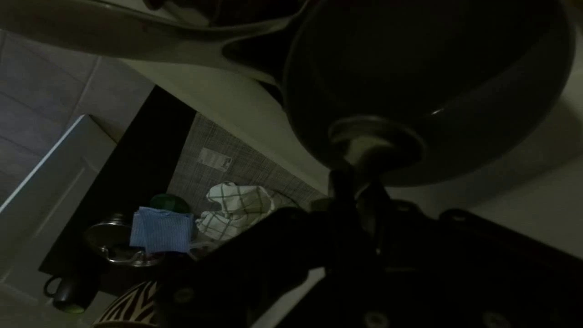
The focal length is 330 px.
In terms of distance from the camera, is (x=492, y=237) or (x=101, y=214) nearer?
(x=492, y=237)

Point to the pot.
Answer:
[542,91]

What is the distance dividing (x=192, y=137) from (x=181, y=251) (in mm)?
392

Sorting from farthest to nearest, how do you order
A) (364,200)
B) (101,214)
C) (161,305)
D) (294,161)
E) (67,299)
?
1. (67,299)
2. (101,214)
3. (294,161)
4. (364,200)
5. (161,305)

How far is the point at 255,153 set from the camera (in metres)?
0.656

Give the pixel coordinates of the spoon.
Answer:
(366, 147)

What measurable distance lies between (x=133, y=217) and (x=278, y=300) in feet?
2.637

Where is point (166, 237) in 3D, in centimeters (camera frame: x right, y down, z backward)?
(-32.1, 18.2, -84.6)

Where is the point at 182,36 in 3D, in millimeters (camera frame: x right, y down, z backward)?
(-59, -69, -179)

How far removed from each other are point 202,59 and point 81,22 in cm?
6.0

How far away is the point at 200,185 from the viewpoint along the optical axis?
0.729 meters

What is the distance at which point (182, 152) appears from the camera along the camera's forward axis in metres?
0.665

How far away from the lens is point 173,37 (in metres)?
0.178

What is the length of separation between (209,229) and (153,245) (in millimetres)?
214

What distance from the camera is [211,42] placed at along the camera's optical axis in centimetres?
18.6

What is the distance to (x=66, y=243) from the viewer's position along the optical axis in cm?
92.7

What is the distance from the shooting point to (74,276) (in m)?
1.022

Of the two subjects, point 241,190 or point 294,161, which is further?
point 241,190

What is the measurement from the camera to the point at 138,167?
0.702 m
